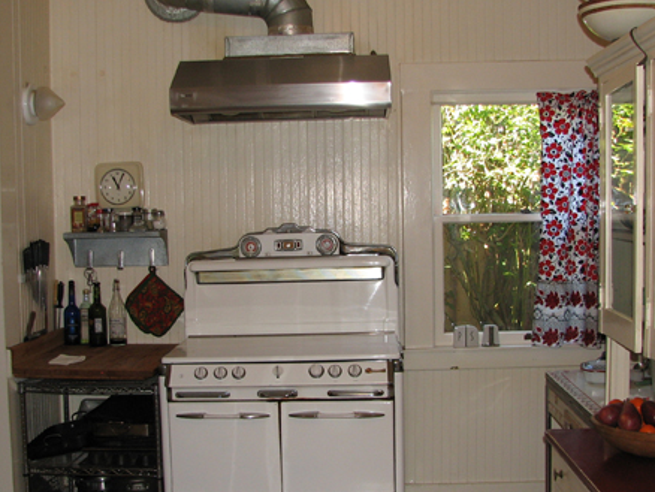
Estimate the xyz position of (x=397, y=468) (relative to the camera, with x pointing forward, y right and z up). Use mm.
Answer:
(3020, 273, -876)

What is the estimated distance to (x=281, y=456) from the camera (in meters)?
3.02

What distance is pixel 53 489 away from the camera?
3438mm

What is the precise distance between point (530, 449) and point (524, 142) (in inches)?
58.4

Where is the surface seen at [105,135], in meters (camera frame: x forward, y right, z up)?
(3.72, -1.07, 0.53)

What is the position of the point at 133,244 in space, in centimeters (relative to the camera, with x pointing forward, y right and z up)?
(371, -94, 1)

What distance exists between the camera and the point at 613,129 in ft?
7.86

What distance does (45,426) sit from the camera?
11.7 ft

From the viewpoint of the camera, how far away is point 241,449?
3025 millimetres

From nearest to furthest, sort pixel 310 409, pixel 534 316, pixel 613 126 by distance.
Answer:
pixel 613 126 → pixel 310 409 → pixel 534 316

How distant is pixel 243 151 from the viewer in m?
3.72

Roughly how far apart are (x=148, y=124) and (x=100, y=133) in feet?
0.78

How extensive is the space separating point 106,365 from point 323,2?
1.94 meters

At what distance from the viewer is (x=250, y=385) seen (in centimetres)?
302

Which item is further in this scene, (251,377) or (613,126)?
(251,377)

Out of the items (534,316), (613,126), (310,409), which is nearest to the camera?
(613,126)

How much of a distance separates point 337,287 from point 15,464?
1.59 meters

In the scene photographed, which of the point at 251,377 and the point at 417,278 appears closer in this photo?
the point at 251,377

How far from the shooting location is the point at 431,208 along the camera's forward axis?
3.70 m

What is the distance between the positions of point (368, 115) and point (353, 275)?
741mm

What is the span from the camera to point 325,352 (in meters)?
3.08

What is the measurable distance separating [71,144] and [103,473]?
5.19ft
